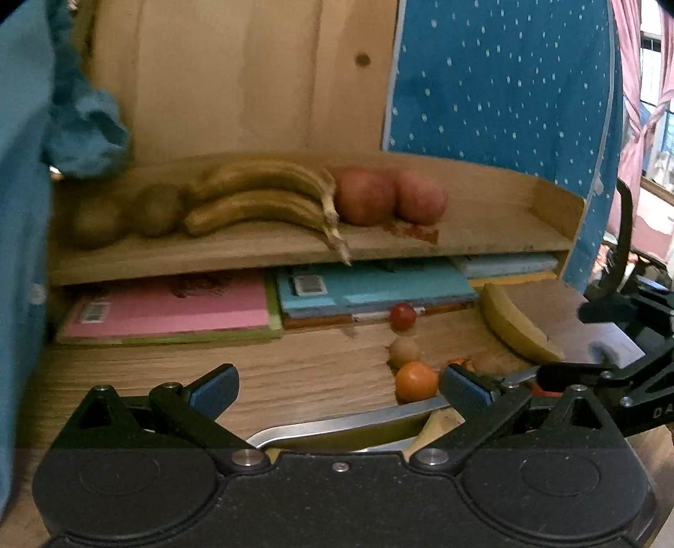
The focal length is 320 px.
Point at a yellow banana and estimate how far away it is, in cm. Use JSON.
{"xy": [511, 326], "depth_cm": 27.4}
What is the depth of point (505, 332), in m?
0.281
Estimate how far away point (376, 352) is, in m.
0.270
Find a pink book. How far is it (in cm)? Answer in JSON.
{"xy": [211, 301], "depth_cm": 27.6}
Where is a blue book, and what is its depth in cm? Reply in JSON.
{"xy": [368, 286], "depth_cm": 31.4}
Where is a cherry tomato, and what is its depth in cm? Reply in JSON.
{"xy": [403, 316], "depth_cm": 28.9}
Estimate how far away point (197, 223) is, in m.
0.263
